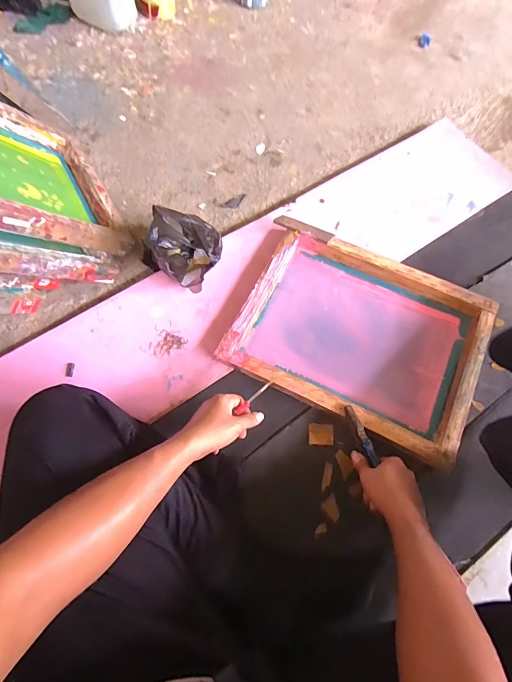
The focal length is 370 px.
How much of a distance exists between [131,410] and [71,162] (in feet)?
1.959

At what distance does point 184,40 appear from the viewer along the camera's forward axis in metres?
1.068

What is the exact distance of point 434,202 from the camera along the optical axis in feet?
2.908

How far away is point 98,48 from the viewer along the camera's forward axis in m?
1.050

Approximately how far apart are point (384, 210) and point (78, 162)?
2.339 feet

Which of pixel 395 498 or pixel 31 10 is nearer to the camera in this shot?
pixel 395 498

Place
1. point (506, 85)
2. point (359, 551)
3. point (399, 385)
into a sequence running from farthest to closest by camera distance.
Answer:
point (506, 85)
point (399, 385)
point (359, 551)

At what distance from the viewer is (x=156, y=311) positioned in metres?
0.755

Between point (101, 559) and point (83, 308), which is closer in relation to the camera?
point (101, 559)

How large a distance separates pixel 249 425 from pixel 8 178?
2.103 ft

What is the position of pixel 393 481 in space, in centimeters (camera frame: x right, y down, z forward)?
(20.1, 20.5, 54.1)

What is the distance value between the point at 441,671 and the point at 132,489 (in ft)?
1.154

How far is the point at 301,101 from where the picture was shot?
1.021 meters

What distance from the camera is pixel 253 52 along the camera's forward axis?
1.075 metres

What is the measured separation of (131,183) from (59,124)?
8.42 inches

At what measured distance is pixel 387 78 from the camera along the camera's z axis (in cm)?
107.3

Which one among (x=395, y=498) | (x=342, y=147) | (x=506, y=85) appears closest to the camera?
(x=395, y=498)

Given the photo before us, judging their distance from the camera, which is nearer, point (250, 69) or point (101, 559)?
point (101, 559)

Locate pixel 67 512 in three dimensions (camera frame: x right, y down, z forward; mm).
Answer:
(-199, 181, 390)

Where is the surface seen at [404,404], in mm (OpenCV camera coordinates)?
(281, 120, 700)

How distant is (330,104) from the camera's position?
102.8cm

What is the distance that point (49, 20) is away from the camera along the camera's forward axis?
106.4 centimetres

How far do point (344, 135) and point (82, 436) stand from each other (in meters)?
0.956
